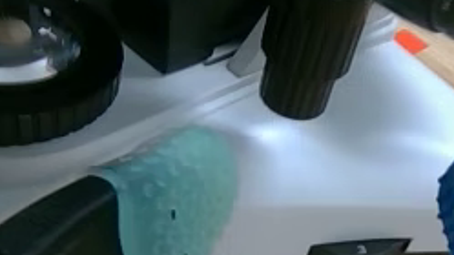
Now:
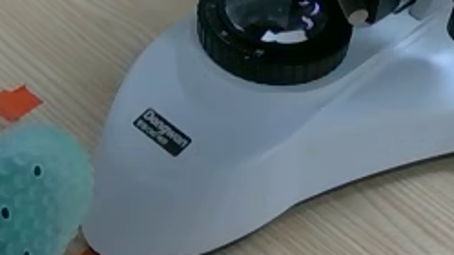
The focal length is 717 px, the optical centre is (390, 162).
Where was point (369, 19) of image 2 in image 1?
[157, 63]
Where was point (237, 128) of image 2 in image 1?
out of view
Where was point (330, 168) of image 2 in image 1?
out of view
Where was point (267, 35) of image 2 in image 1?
out of view
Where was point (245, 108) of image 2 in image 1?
out of view
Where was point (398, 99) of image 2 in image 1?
hidden
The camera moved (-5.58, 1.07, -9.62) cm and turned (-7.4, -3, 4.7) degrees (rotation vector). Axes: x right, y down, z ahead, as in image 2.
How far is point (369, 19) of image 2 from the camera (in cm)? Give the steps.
Match in image 1: (157, 63)
Lens distortion: small
With the camera's turn undone = (157, 63) rotated by (7.4, 3, -4.7) degrees = (181, -13)
Parallax in x = 181 - 369 = -188 px
Pixels from centre = 181 - 390 = -209 px
Depth = (focal length * move right - pixels from centre * move ahead) / parallax = (717 * (-5.58) - (-209) * (-9.62)) / (-188) = (-4000.86 - 2010.58) / (-188) = -6011.44 / (-188) = 32.0 cm
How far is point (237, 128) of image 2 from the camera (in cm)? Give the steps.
Match in image 1: out of view, so can't triangulate
Depth by eye ~ 28.1 cm
